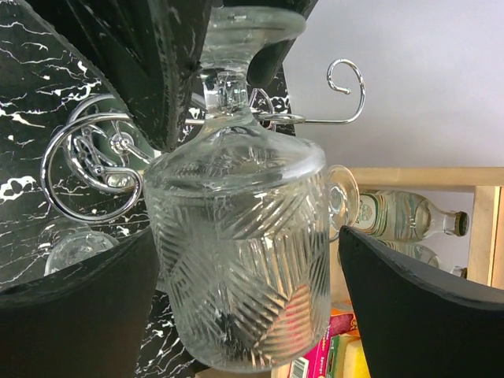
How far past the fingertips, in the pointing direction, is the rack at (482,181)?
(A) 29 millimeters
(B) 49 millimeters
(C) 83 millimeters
C
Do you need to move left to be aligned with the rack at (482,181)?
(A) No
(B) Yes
A
